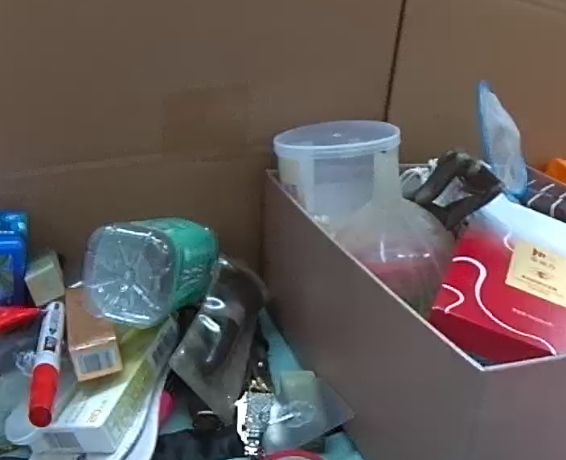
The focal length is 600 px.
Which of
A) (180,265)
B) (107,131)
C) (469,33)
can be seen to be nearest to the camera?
(180,265)

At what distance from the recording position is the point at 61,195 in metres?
0.441

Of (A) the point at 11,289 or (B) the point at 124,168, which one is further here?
(B) the point at 124,168

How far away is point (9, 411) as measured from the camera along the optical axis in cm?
32.9

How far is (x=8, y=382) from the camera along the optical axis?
32.8 centimetres

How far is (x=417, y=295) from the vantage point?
339 mm

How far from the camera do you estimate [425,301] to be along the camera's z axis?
338 millimetres

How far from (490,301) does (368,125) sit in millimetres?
213

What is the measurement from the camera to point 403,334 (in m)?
0.276

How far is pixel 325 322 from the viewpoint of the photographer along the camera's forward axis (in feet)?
1.246

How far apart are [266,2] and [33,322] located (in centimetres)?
28.1

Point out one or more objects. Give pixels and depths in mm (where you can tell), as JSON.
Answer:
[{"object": "tan open box", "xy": [527, 415], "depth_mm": 237}, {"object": "clear tub", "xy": [337, 162]}, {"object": "green-labelled bottle", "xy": [149, 270], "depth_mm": 343}, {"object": "red-capped marker", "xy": [46, 359], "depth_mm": 319}]

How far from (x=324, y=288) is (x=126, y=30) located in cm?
23.7

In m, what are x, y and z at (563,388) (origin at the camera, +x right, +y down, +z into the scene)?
(0.124, 0.069, 0.240)

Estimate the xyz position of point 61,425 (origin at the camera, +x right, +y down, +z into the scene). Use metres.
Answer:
(-0.133, 0.105, 0.322)

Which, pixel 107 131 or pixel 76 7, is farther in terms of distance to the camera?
pixel 107 131

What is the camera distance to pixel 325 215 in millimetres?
417

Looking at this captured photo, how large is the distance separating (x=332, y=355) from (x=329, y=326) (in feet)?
0.062
